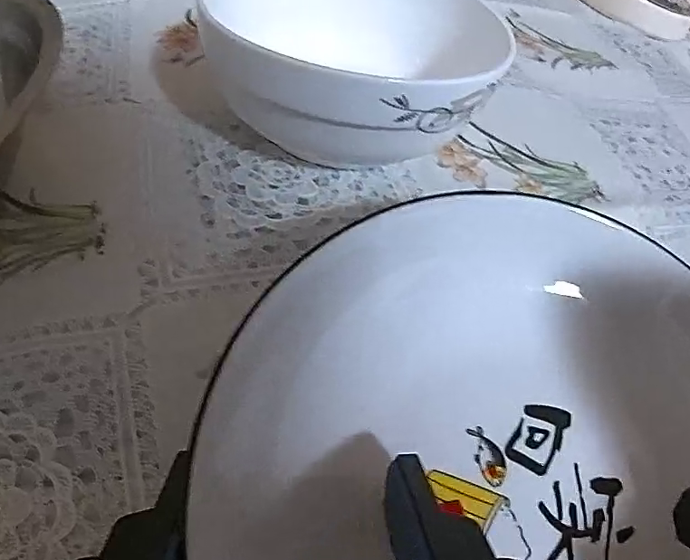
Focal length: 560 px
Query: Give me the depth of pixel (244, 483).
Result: Approx. 10.1 centimeters.
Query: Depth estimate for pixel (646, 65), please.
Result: Approx. 33.6 centimeters.
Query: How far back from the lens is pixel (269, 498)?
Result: Approx. 10.6 centimeters.
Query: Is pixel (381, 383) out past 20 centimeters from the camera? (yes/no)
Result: No.
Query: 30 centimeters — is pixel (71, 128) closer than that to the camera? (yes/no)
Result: Yes.
